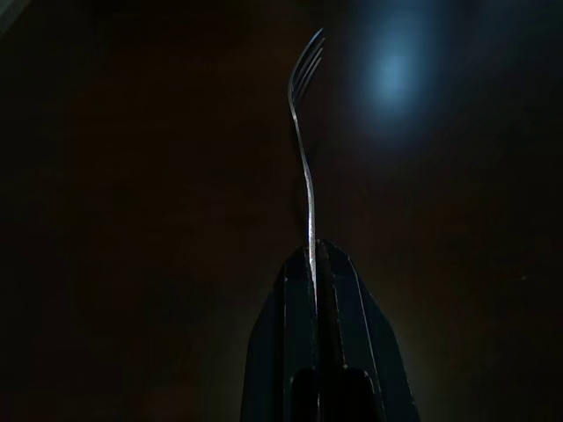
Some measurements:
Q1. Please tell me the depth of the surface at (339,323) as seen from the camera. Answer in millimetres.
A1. The camera is 73 millimetres from the surface at (339,323).

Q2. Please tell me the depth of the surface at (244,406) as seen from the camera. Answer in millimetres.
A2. About 62 millimetres.

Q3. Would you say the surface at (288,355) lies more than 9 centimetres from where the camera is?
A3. no

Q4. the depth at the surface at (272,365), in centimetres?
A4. About 6.6 centimetres from the camera.

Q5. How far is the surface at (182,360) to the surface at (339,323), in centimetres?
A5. 8.5 centimetres or so.

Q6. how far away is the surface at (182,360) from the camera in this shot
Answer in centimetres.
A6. I'd estimate 13.4 centimetres.

